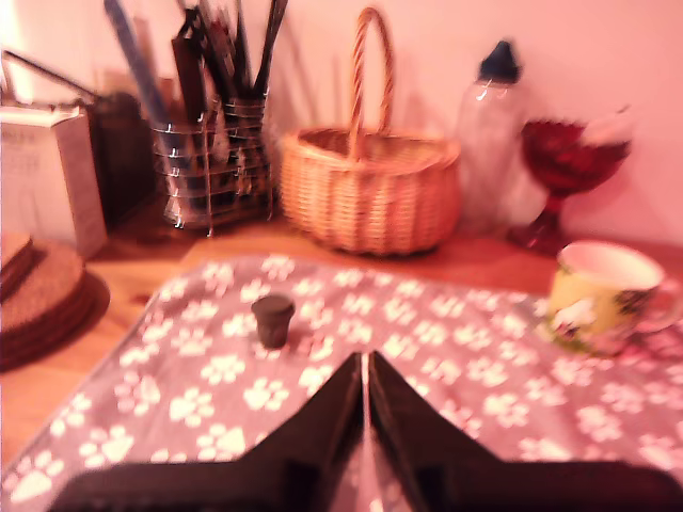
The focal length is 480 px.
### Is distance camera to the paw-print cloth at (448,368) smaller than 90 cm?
yes

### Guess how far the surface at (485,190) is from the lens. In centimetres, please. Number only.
67.5

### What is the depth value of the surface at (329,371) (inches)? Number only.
15.4

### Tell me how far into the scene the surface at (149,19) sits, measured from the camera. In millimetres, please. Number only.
615

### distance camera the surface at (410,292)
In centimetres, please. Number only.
50.4

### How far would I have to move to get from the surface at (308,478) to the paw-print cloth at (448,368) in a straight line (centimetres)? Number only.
36.5

